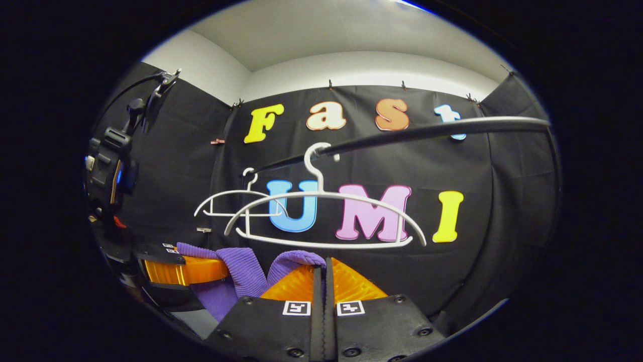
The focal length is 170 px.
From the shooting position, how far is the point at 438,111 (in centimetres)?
68.8

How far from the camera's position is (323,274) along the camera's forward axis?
109mm

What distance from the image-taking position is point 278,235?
0.855m

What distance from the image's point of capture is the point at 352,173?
78.0 cm

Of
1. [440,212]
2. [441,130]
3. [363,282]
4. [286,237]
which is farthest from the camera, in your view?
[286,237]

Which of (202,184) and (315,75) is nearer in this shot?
(202,184)

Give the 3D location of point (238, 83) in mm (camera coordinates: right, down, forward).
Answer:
(-1031, -1411, 1395)

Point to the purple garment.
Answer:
(240, 263)

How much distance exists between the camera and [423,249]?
0.648 metres

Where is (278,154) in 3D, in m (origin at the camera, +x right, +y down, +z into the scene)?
(-0.254, -0.195, 0.878)

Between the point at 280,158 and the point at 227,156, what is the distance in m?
0.436

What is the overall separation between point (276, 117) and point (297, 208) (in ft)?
2.140

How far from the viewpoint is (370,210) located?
73.9 centimetres

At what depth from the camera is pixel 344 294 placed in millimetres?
75

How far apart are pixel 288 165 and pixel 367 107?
2.358ft

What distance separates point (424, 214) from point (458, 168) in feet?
1.176

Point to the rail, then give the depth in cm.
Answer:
(426, 131), 14.0 cm

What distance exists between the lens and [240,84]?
55.99 inches

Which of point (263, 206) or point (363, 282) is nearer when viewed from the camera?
point (363, 282)
